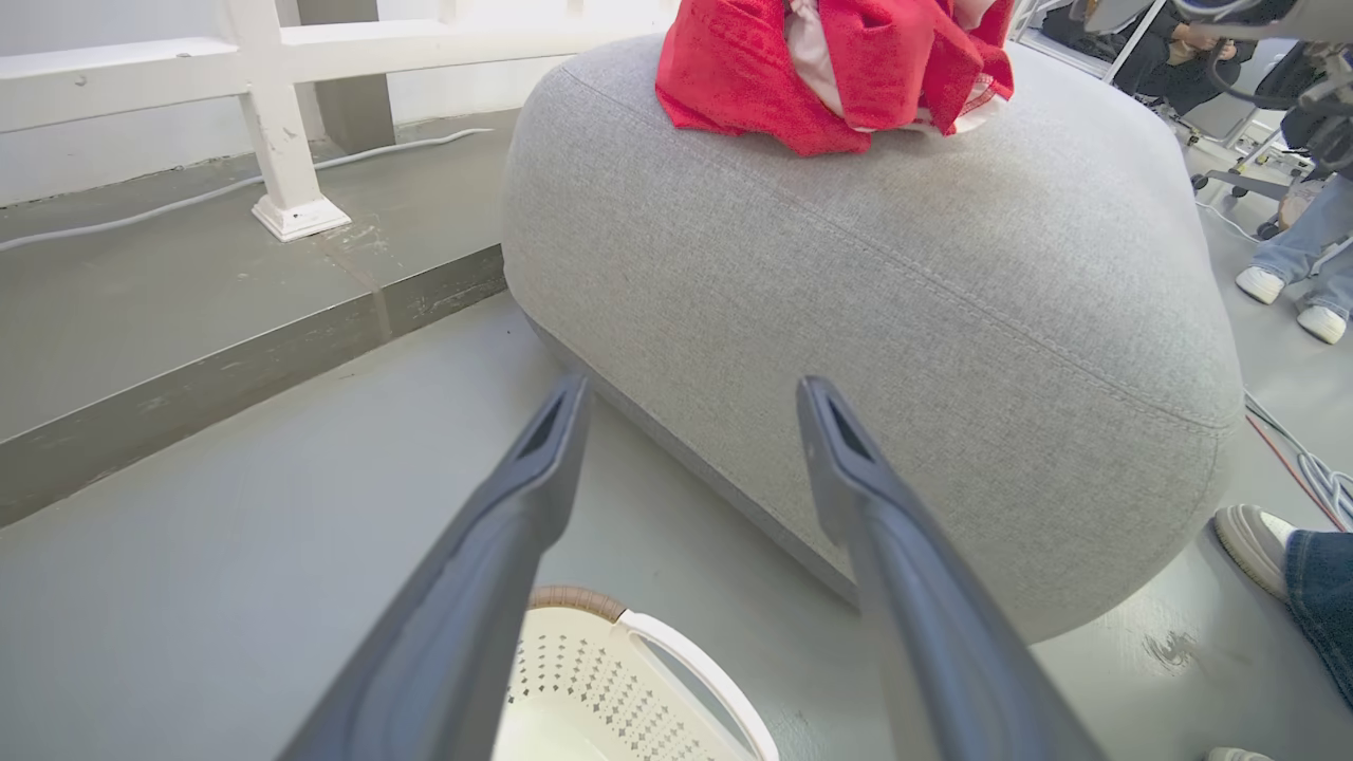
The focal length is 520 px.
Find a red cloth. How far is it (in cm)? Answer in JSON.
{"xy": [909, 61], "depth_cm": 25.7}
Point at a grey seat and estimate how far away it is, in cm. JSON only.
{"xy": [965, 273], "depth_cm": 28.4}
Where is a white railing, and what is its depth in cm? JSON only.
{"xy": [429, 43], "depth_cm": 55.7}
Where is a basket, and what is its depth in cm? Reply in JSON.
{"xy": [604, 706], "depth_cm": 34.8}
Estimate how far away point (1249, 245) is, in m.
1.800
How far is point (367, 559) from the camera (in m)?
0.411
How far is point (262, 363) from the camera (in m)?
0.462
